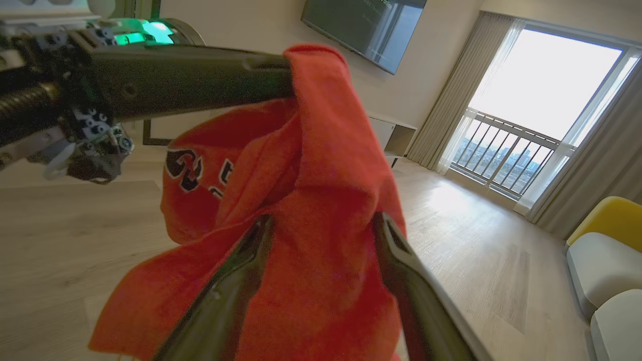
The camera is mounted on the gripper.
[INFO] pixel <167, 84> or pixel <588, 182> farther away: pixel <588, 182>
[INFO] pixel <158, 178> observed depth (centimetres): 109
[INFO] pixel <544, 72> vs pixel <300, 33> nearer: pixel <300, 33>
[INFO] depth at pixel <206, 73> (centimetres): 10
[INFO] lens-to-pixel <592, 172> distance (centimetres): 248
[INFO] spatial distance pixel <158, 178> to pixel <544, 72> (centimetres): 392
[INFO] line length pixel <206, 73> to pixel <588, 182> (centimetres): 376
